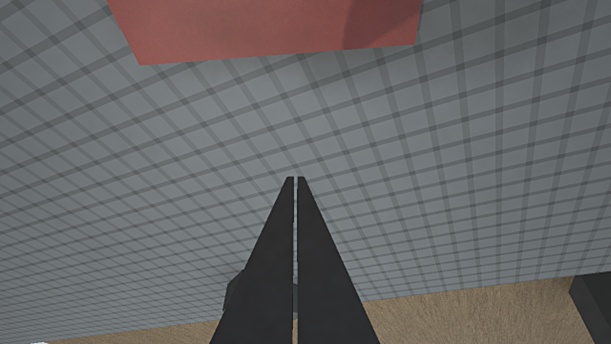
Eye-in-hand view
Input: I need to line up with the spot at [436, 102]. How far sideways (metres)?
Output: Right 0.064 m.
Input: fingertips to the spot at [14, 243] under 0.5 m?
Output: Yes.
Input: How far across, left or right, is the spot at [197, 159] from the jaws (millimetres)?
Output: Left 56 mm.
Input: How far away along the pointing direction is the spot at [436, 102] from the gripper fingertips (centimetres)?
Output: About 5.6 cm.
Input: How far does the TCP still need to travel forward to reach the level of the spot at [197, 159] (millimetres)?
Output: About 67 mm.
